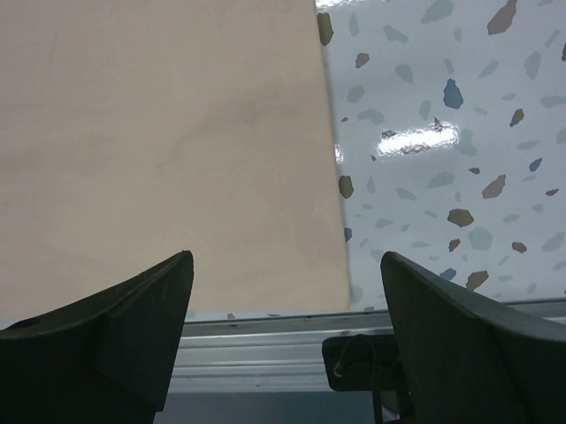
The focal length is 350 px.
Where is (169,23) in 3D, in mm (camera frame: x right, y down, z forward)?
(-87, -141, 249)

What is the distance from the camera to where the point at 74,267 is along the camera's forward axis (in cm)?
36.5

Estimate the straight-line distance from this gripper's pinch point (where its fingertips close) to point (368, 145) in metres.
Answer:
0.16

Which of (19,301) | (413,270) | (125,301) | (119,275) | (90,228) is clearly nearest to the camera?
(125,301)

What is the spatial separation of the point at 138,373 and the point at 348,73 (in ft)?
0.76

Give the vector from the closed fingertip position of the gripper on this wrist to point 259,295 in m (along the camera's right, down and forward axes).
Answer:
(-0.029, 0.060, 0.199)

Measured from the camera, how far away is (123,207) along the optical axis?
0.32 metres

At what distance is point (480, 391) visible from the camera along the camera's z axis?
73 mm

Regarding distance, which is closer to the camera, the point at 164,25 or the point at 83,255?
the point at 164,25

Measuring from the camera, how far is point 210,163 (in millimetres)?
292

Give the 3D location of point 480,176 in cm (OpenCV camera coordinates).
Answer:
(15.0, -3.2, 27.1)

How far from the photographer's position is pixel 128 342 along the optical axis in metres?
0.09

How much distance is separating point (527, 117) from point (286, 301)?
255mm

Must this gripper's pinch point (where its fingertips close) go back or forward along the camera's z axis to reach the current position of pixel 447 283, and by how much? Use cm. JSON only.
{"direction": "back", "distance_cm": 4.5}

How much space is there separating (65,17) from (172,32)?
0.08 metres

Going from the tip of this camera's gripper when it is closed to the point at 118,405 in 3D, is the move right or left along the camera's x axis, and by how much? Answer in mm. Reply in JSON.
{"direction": "left", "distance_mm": 41}

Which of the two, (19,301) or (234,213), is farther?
(19,301)

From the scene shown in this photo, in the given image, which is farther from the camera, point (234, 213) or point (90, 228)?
point (90, 228)

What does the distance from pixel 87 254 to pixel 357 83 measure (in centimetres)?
30.9

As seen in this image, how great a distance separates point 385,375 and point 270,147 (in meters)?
0.26

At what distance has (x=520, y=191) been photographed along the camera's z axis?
27.1 centimetres

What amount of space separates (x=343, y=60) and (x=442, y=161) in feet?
0.35

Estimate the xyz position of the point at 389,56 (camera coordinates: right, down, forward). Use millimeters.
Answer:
(70, -114, 243)

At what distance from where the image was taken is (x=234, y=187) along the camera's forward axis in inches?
11.78

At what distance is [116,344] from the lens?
0.08 meters

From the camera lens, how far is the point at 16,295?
39.8 centimetres

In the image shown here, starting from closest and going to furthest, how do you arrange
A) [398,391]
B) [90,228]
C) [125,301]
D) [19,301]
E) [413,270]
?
1. [125,301]
2. [413,270]
3. [398,391]
4. [90,228]
5. [19,301]
